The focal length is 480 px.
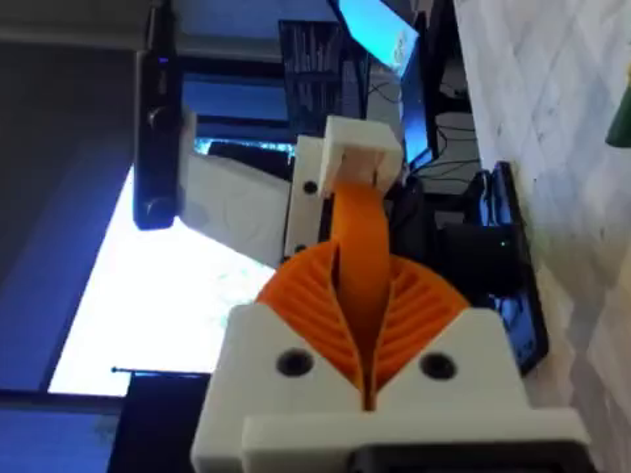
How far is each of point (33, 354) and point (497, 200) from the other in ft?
7.752

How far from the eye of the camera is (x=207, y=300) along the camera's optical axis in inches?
98.41

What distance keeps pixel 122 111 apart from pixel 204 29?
76.6 centimetres

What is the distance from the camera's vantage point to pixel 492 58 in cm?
53.3

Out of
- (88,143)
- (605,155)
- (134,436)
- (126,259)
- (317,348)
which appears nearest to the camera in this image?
(317,348)

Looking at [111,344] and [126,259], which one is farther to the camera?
[126,259]

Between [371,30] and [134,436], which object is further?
[134,436]

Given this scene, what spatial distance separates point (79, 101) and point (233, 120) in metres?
0.933

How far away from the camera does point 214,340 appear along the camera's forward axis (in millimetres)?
2393

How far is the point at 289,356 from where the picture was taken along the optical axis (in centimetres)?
12.0

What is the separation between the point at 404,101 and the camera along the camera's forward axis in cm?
127.0

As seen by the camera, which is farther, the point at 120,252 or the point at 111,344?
the point at 120,252

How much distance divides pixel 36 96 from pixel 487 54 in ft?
10.703

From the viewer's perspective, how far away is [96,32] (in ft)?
10.250

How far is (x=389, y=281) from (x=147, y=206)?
216mm

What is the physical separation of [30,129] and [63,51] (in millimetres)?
696

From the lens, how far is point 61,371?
89.84 inches

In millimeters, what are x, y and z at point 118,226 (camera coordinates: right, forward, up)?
(-1055, 2688, 54)

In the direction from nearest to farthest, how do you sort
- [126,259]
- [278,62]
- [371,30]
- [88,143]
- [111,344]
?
[371,30], [111,344], [126,259], [88,143], [278,62]

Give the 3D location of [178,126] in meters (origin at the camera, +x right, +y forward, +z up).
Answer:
(-0.086, 0.310, 0.069)

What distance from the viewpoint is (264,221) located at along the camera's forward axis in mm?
306

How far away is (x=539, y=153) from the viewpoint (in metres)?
0.391

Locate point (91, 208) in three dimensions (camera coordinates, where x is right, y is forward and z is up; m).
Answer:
(-1.204, 2.696, 0.154)
